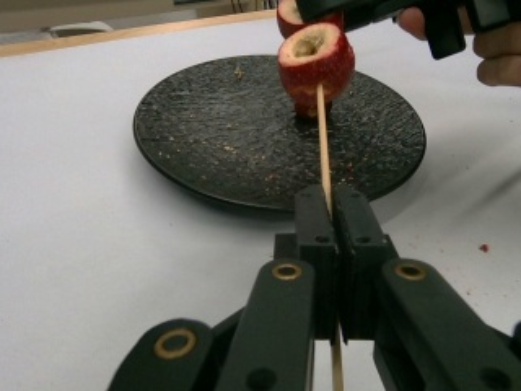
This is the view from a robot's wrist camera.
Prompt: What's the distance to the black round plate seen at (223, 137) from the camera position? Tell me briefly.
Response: Somewhere near 25.4cm.

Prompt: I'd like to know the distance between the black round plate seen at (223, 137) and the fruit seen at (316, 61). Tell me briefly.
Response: Looks like 12.0cm.

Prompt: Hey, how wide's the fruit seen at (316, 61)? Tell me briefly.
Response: Maybe 3.5cm.

